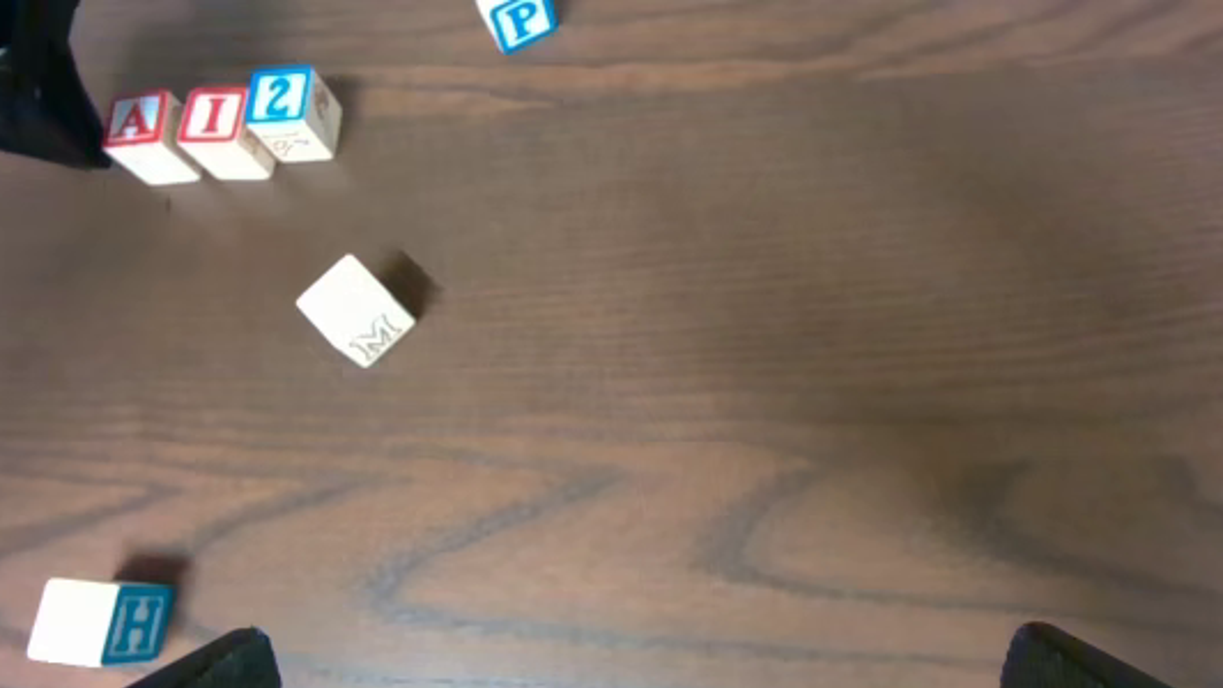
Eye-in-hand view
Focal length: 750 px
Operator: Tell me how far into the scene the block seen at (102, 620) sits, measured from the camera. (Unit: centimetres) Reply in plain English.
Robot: From where the picture was taken, the block seen at (102, 620) is about 28.1 centimeters away.
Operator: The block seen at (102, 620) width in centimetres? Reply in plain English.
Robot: The true width of the block seen at (102, 620) is 3.0 centimeters.
